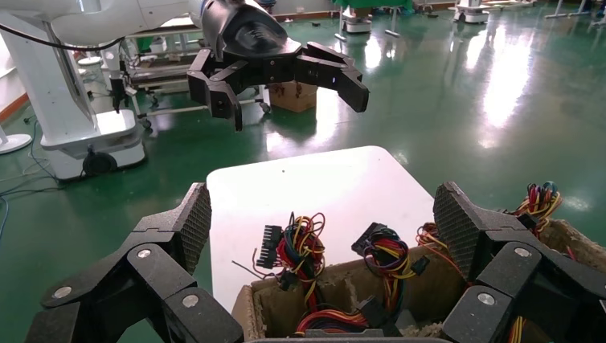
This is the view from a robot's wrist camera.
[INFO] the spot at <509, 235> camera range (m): 0.11
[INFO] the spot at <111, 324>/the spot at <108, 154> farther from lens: spot at <108, 154>
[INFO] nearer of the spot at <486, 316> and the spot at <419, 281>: spot at <486, 316>
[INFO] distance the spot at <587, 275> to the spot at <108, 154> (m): 2.35
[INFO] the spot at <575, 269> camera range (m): 0.09
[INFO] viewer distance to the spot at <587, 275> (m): 0.09
